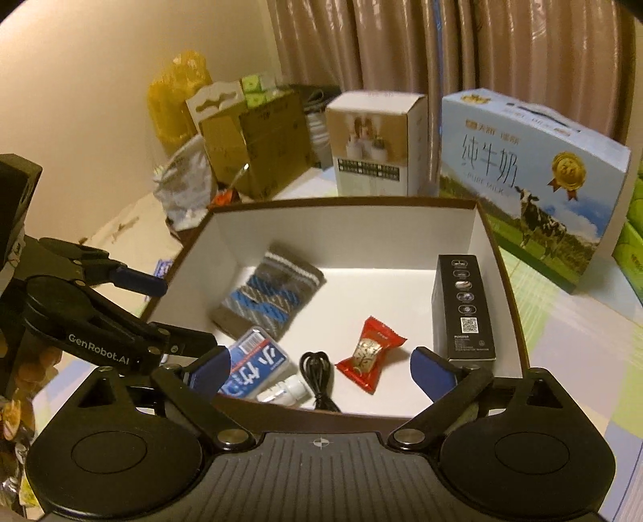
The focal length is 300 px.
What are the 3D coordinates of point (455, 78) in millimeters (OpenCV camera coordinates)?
(557, -817, 945)

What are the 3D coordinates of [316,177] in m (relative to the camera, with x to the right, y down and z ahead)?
(-0.014, -0.463, 1.338)

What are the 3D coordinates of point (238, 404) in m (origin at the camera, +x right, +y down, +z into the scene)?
(-0.057, 0.089, 0.193)

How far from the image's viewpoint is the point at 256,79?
1119 mm

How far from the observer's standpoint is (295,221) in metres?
0.374

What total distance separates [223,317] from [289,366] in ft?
0.355

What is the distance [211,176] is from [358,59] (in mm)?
912

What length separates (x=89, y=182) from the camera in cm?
117.1

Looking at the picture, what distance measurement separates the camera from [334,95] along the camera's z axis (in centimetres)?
130.1

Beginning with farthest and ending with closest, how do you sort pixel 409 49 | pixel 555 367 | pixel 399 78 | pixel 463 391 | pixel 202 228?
1. pixel 399 78
2. pixel 409 49
3. pixel 202 228
4. pixel 555 367
5. pixel 463 391

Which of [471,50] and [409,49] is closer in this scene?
[471,50]

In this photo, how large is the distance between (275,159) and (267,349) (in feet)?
3.479

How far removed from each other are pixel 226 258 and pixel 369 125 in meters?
0.287

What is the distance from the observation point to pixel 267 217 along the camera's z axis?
377 mm

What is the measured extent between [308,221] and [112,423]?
0.338 metres

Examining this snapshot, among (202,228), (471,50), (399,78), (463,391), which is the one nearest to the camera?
(463,391)

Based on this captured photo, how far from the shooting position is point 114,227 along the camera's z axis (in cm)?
129.0

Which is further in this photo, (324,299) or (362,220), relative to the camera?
(324,299)

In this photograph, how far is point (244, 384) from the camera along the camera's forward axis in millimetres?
286

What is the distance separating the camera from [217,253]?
0.396 meters

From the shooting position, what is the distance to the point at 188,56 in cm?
111.2

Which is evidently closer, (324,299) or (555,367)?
(555,367)

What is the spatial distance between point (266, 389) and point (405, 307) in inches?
7.47
